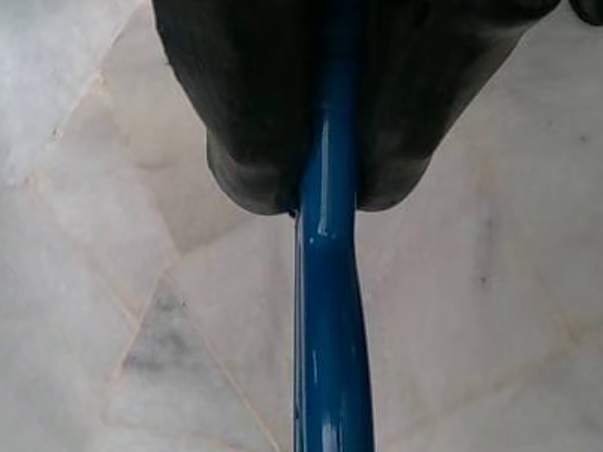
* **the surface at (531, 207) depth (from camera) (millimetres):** 679
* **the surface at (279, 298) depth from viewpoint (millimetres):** 678
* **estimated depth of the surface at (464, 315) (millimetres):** 688
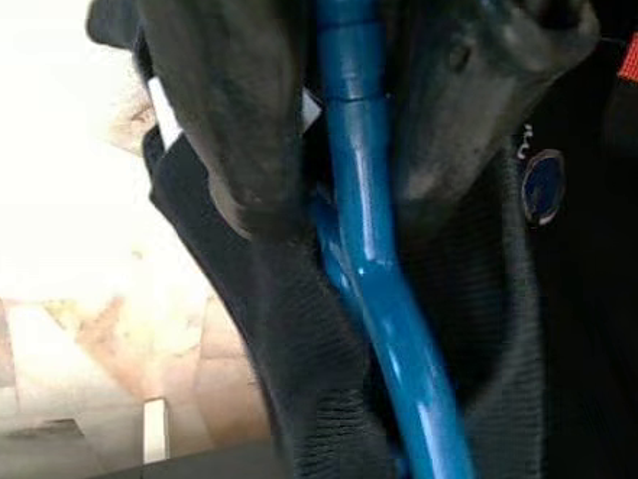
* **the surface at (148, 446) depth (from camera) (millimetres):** 975
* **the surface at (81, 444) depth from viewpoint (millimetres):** 1059
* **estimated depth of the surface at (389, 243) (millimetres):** 75
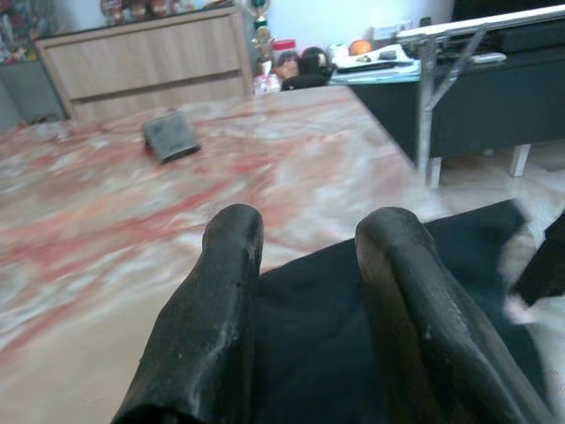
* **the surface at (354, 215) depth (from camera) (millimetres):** 307
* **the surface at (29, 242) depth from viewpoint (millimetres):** 333
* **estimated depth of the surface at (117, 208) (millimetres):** 370
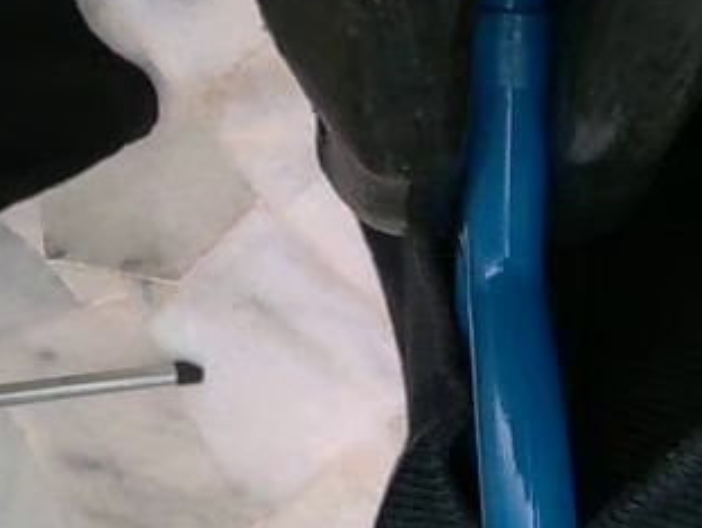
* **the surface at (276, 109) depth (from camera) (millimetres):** 960
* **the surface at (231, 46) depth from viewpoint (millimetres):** 961
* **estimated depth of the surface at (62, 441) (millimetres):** 1239
